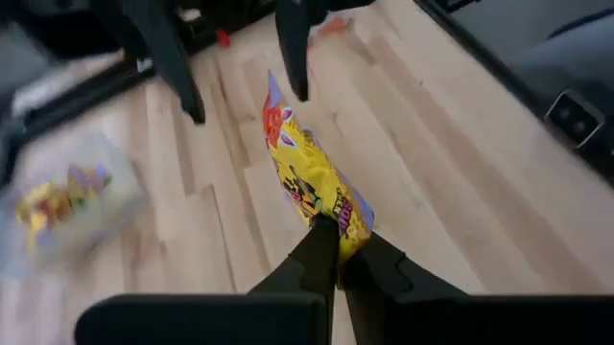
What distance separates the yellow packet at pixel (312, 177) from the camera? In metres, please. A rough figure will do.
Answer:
0.10 metres
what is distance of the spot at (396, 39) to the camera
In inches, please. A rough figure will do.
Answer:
17 inches
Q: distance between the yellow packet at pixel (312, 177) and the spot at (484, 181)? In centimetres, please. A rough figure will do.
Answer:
27 centimetres
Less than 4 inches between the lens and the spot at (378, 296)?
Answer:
yes
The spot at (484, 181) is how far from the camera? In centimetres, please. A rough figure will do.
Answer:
30 centimetres
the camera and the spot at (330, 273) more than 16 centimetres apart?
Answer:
no
